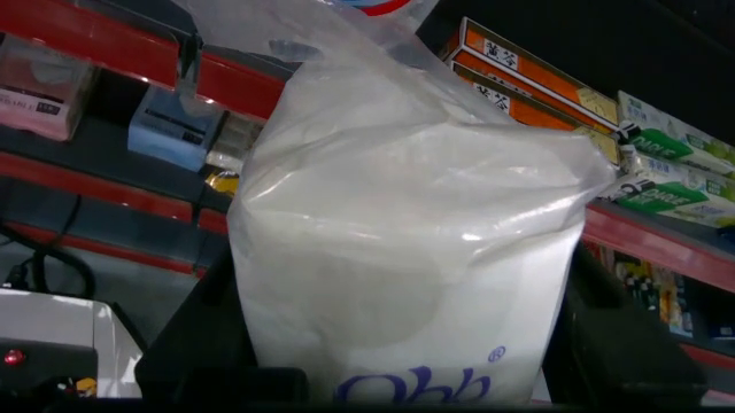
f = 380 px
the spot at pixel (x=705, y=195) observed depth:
15.1 inches.
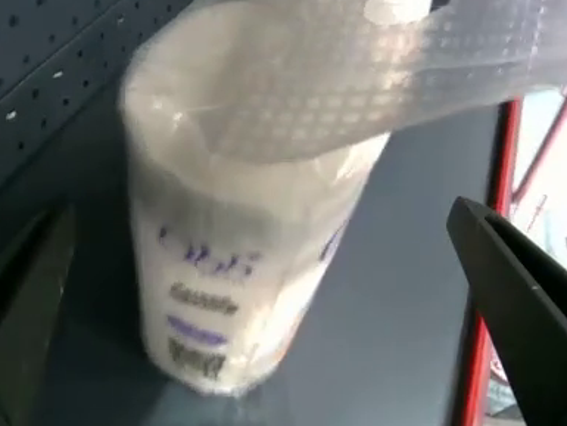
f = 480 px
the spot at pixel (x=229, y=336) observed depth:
6.6 inches.
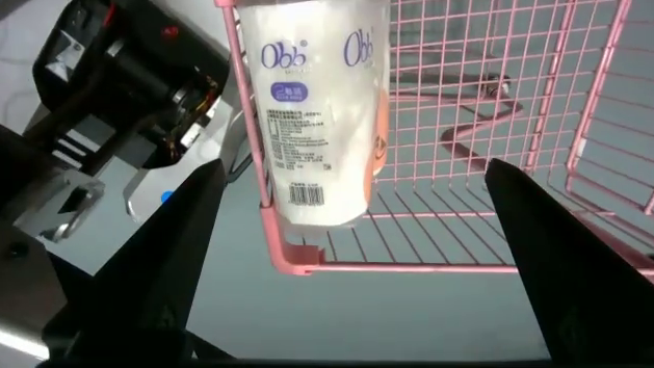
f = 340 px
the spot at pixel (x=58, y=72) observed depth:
27.3 inches.
